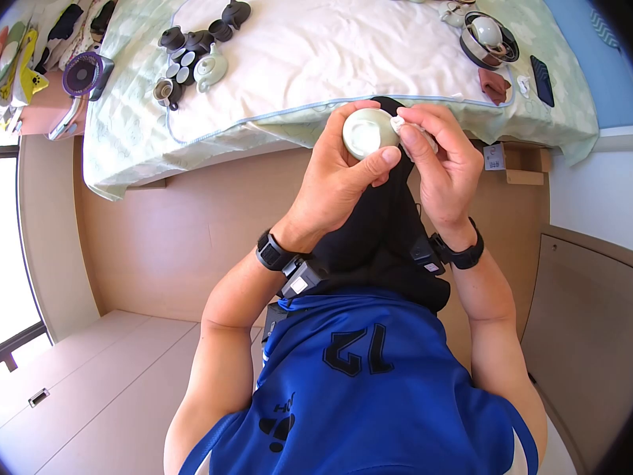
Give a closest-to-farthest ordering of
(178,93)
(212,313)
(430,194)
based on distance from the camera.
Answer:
(430,194)
(212,313)
(178,93)

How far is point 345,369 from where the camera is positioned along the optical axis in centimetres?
27.1

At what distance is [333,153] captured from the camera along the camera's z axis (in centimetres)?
23.9

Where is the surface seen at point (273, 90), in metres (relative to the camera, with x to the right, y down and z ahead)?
(-0.092, -0.330, 0.468)

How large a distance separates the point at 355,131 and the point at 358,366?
0.910ft

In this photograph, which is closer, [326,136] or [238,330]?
[326,136]

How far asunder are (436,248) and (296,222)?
18.3 cm

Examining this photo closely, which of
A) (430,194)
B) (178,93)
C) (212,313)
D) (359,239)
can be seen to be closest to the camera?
(430,194)

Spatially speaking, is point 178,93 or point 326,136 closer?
point 326,136

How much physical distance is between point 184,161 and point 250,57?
355mm

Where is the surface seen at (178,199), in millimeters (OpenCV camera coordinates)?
(-705, -195, 1103)

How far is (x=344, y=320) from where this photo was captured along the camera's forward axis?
350 mm

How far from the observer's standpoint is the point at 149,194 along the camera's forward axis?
1.133 metres

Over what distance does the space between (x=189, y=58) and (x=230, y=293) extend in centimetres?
59.4

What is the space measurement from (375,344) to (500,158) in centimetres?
99.4

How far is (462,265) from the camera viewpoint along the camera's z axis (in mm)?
276

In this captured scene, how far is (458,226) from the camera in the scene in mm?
241

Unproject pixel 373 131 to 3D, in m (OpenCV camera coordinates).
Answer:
(0.056, -0.101, 0.215)

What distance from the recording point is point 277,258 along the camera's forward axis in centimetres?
28.1

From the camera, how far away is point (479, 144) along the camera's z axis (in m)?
0.921

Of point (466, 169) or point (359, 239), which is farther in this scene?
point (359, 239)

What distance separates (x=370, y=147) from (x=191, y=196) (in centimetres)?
109.8

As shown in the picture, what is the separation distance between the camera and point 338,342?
0.300 metres
